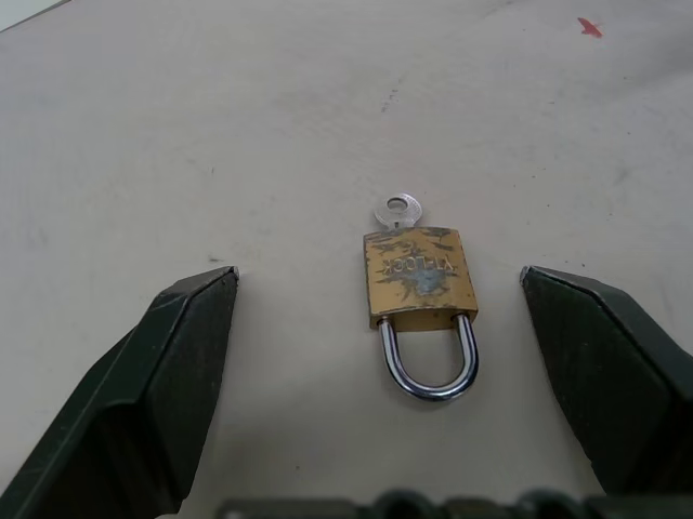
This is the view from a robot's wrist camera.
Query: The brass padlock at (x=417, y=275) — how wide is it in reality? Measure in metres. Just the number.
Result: 0.023
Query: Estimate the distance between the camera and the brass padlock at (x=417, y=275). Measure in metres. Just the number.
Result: 0.096
